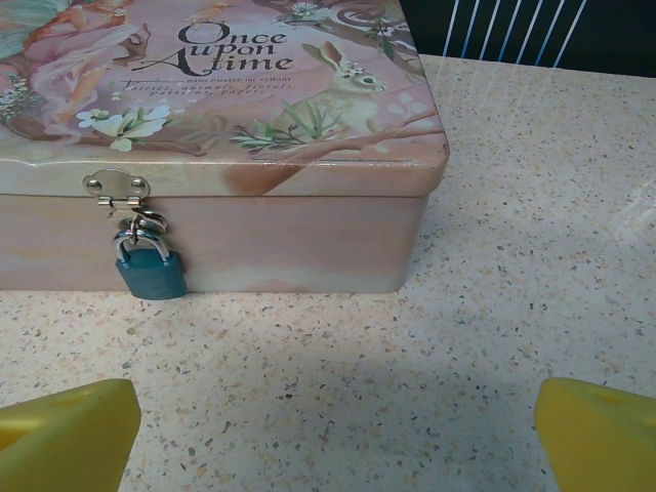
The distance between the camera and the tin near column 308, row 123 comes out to 155 mm.
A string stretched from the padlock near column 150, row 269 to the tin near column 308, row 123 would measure 90 mm.
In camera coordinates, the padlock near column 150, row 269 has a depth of 169 mm.
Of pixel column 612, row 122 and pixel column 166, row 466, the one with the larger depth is pixel column 612, row 122.
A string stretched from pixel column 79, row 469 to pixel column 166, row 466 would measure 91 mm.
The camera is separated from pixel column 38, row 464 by 65 mm.
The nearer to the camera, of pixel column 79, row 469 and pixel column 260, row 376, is pixel column 79, row 469.
